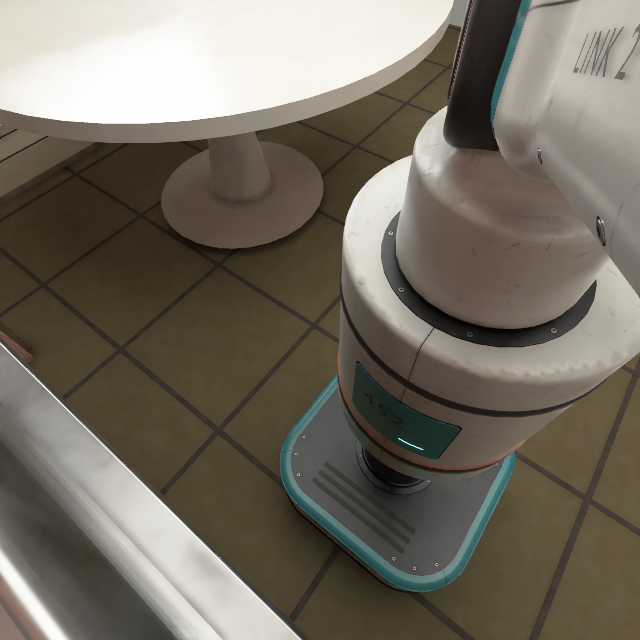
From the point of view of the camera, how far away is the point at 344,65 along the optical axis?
87.1 cm

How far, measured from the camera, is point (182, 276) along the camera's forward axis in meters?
1.52

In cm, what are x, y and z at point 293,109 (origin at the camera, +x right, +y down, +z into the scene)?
(-5.2, -41.0, 81.0)

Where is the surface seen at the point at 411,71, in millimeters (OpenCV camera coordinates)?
(508, -1379, 2307)

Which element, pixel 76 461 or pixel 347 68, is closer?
pixel 76 461

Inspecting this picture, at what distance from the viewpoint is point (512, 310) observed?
0.990ft

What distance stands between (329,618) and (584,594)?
1.957 ft

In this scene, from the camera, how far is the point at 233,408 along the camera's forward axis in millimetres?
1239

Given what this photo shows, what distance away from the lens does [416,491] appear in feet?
2.98

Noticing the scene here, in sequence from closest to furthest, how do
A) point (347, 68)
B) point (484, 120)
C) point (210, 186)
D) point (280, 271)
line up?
point (484, 120), point (347, 68), point (280, 271), point (210, 186)

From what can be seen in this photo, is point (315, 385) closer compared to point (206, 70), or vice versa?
point (206, 70)

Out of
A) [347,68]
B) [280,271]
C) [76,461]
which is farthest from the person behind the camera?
[280,271]

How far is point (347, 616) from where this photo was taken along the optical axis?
0.95 metres

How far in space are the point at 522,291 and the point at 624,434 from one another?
1193 millimetres

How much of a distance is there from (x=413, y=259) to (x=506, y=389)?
12.5 centimetres

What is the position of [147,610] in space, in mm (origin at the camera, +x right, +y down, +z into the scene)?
(-83, 139, 199)

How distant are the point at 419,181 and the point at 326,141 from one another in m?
1.84

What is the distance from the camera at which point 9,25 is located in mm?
1013

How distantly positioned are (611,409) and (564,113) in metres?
1.42

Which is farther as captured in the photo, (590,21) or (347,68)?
(347,68)

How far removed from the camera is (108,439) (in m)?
1.20

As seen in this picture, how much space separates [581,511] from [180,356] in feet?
3.97

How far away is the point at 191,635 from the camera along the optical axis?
217mm
